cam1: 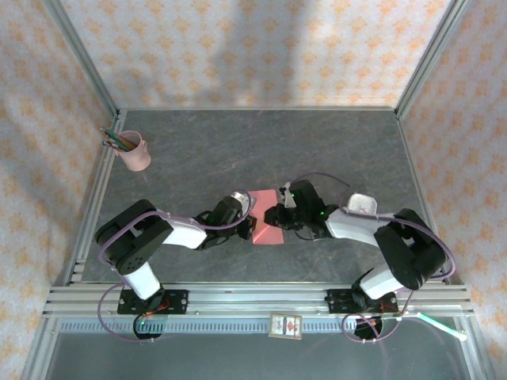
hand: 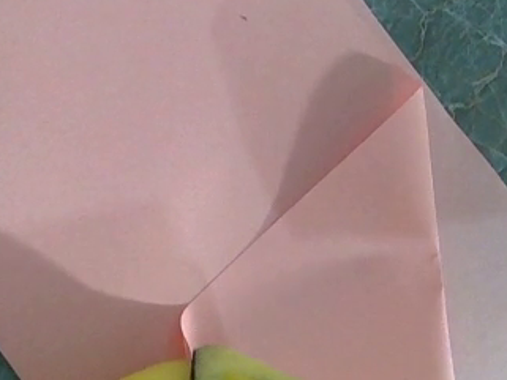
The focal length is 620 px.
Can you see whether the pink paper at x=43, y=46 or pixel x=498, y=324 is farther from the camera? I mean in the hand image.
pixel x=498, y=324
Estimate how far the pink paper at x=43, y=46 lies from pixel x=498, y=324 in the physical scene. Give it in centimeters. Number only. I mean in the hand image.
10.1
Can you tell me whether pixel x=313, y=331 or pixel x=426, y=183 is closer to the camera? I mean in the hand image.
pixel x=313, y=331
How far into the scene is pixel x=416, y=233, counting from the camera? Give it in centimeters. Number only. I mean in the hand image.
12.5
